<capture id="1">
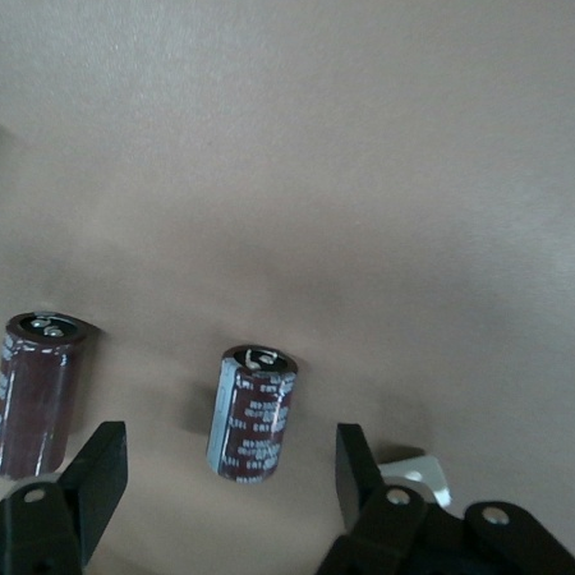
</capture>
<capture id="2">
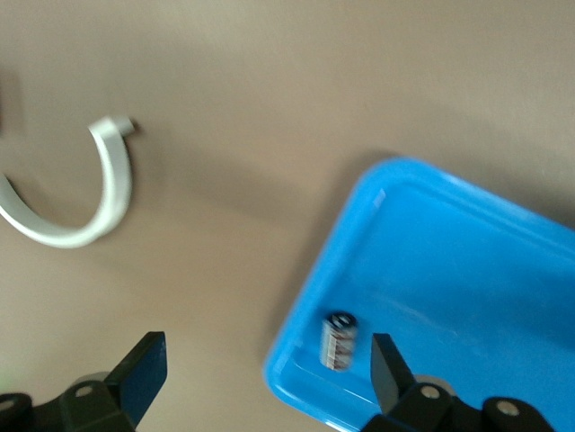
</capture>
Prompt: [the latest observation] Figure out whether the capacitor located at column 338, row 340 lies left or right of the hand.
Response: To line up with the capacitor located at column 338, row 340, the gripper must shift right.

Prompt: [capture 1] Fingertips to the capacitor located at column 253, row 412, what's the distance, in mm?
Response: From the fingertips, the distance to the capacitor located at column 253, row 412 comes to 26mm.

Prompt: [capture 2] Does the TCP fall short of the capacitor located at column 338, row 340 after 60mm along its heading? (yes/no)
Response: yes

